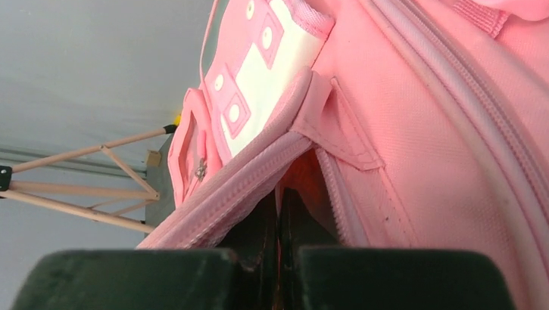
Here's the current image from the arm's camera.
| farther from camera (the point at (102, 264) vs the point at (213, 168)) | point at (213, 168) |
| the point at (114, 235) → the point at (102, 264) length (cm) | 90.2 |
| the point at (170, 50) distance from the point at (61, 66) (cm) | 19.5 |
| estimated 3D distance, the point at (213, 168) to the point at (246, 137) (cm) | 5.1 |
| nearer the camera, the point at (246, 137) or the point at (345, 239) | point at (345, 239) |
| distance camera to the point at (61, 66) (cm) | 59.5 |
